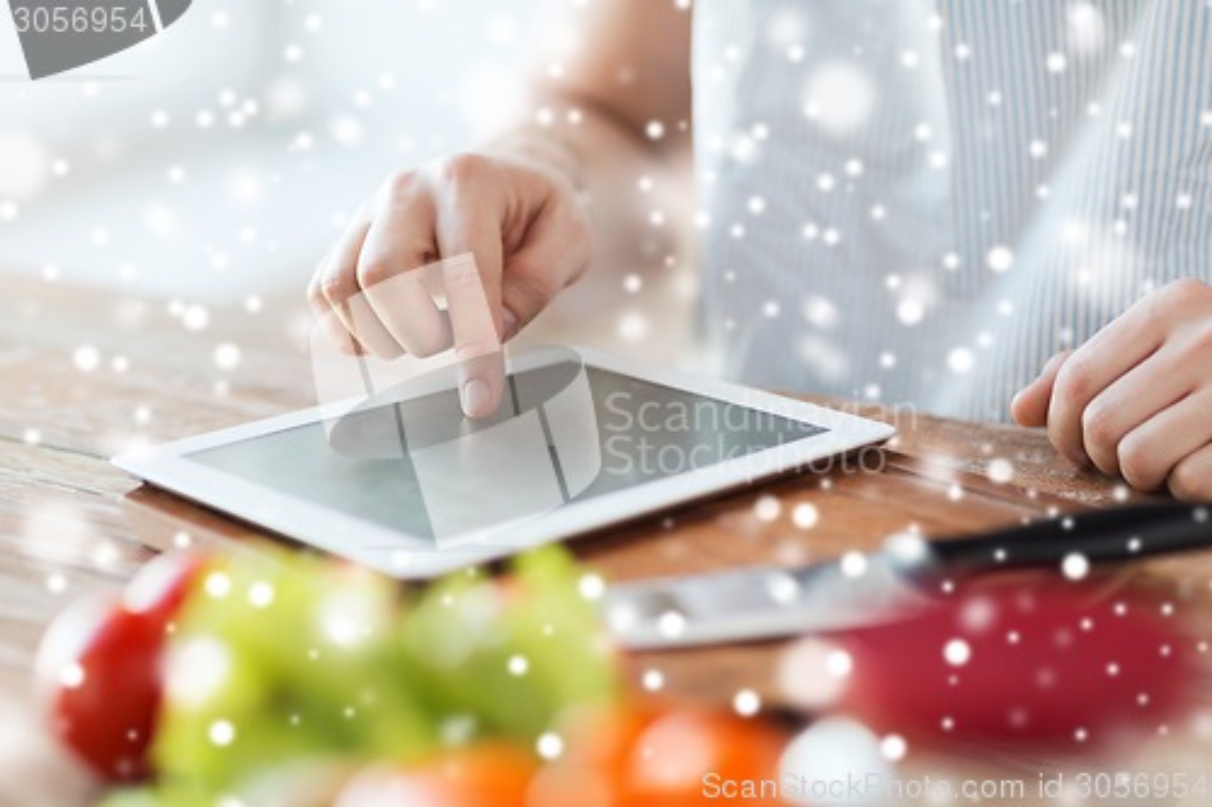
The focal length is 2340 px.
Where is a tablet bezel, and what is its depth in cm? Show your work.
Position in the image: (522, 536)
Opposite edges: (115, 464), (893, 435)
Size in the image = sqrt((893 - 115)^2 + (464 - 435)^2) = 779 px
Real size: about 28.8 cm
Depth = focal length * real size / size in the image = 2340 * 28.8 / 779 = 86.5 cm
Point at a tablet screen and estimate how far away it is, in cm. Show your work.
Position in the image: (624, 444)
Opposite edges: (192, 459), (822, 430)
Size in the image = sqrt((822 - 192)^2 + (459 - 430)^2) = 631 px
Real size: about 25.1 cm
Depth = focal length * real size / size in the image = 2340 * 25.1 / 631 = 93.1 cm
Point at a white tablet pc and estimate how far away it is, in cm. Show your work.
Position in the image: (507, 473)
Opposite edges: (122, 466), (893, 430)
Size in the image = sqrt((893 - 122)^2 + (466 - 430)^2) = 772 px
Real size: about 30.2 cm
Depth = focal length * real size / size in the image = 2340 * 30.2 / 772 = 91.5 cm
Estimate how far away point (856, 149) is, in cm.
128.9
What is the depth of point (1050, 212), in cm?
121.1
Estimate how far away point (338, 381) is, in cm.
110.6
